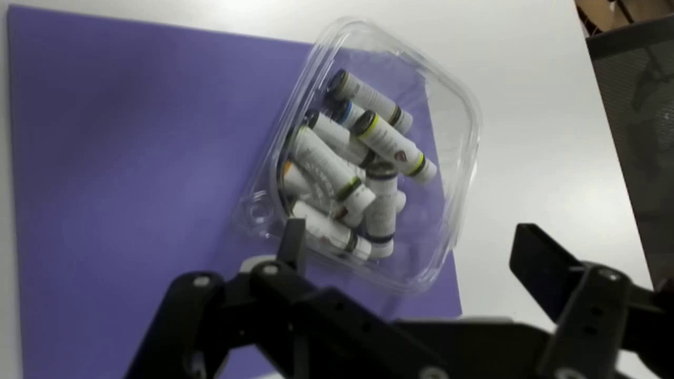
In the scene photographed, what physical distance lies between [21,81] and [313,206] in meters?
0.188

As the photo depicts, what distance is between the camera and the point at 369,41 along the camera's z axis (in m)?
0.357

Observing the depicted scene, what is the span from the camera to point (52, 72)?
234mm

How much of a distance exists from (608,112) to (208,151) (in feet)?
2.009

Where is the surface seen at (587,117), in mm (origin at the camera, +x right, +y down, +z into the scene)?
(333, -99, 518)

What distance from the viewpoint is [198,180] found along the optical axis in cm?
26.6

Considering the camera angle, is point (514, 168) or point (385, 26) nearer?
point (385, 26)

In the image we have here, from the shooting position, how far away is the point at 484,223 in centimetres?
39.6

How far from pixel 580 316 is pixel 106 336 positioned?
245 mm

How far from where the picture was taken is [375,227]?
0.291 meters

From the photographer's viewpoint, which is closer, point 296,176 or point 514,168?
point 296,176

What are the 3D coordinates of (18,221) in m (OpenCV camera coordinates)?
(-0.180, 0.017, 0.217)

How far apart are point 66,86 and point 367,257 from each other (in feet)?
0.761

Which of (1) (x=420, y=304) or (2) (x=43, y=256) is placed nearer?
(2) (x=43, y=256)

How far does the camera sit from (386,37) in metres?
0.367

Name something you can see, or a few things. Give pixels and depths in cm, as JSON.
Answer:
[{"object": "container", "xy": [458, 123], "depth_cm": 39.8}, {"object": "purple mat", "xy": [131, 157], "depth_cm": 24.8}]

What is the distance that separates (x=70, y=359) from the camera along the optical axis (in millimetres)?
220

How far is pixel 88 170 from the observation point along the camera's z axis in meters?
0.236
